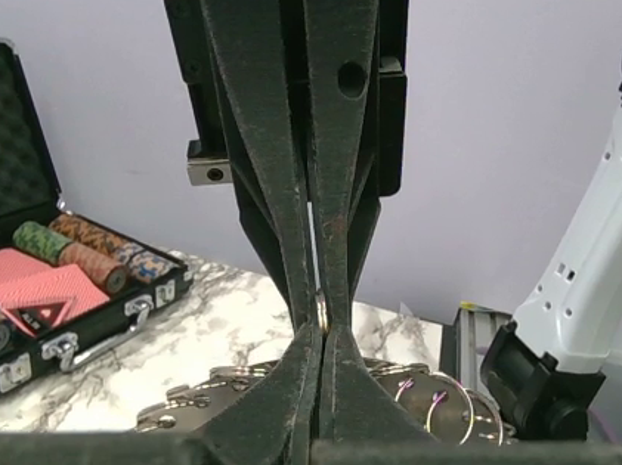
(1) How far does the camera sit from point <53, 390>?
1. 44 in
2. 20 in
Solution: 2.
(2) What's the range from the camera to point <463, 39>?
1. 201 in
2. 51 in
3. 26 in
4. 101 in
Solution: 3.
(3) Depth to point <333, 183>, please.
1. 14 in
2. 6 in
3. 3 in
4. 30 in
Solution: 2.
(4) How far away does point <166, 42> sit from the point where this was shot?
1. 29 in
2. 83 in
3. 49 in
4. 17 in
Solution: 1.
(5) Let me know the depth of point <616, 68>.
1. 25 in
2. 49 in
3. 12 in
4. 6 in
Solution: 1.
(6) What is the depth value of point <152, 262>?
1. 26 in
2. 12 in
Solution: 1.
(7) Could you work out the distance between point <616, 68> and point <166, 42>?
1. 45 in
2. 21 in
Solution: 2.
